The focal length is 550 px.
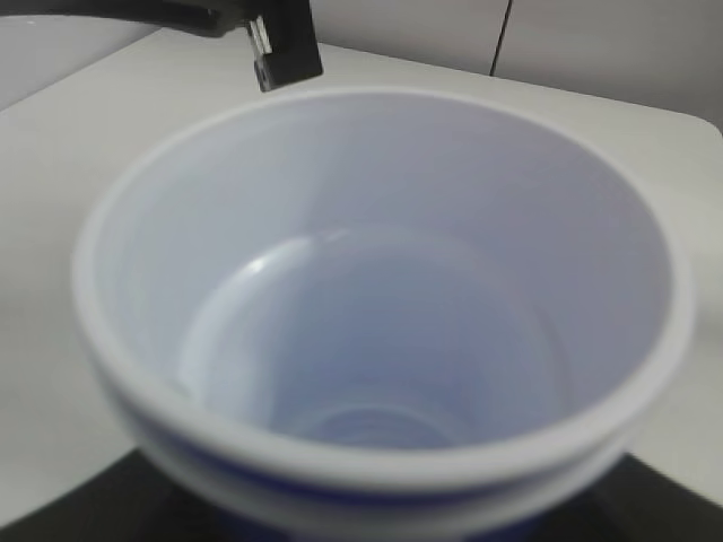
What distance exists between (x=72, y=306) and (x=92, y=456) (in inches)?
3.25

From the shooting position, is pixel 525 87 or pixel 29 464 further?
pixel 525 87

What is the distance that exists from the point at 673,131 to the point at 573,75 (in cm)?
11.8

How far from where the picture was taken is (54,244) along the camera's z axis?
29.6 centimetres

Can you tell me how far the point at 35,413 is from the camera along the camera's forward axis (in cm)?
21.8

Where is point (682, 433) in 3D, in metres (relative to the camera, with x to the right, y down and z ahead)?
(0.145, 0.081, 0.252)

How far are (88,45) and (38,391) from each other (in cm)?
36.4

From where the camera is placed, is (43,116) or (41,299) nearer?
(41,299)

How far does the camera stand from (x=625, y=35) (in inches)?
21.24

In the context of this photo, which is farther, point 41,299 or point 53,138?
point 53,138

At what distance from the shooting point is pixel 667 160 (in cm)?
46.1

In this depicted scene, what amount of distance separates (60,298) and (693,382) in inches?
12.15

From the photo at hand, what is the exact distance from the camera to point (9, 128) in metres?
0.385

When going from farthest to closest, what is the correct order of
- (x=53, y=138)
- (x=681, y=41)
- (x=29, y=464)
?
(x=681, y=41)
(x=53, y=138)
(x=29, y=464)

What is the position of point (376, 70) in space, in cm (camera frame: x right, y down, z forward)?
(1.5, -18.0, 55.0)

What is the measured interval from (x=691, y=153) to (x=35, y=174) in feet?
1.641

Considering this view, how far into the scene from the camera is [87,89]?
442 millimetres

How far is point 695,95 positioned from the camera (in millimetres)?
556

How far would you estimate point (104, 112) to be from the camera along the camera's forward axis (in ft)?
1.363

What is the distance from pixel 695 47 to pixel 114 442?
0.583m

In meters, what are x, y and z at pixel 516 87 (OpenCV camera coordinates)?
(0.155, -0.165, 0.558)

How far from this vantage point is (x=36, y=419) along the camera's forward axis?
21.7 centimetres

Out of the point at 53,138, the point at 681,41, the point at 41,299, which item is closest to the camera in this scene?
the point at 41,299
